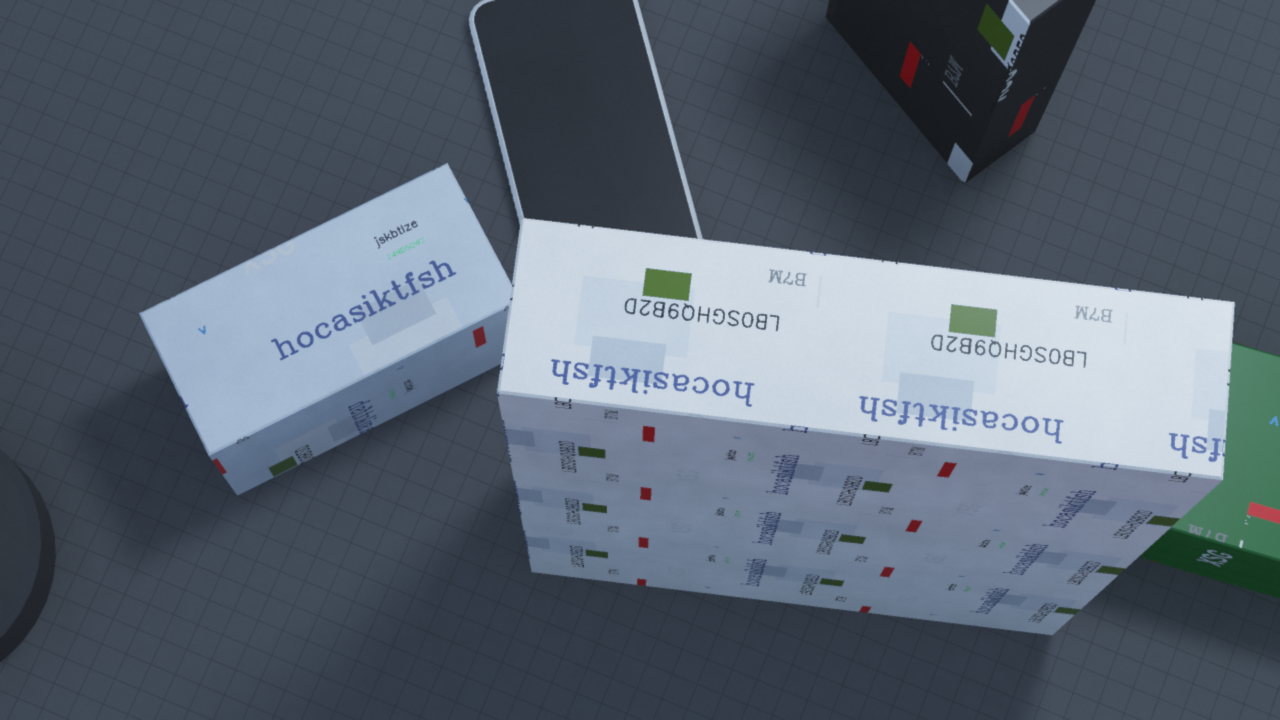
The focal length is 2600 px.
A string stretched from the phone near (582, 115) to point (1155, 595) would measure 30.0 cm.
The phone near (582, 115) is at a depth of 106.3 cm.
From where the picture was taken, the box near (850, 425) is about 73.3 cm away.
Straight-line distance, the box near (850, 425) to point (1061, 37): 27.2 cm.
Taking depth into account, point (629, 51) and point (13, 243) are 26.3 cm apart.
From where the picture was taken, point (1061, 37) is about 94.9 cm away.
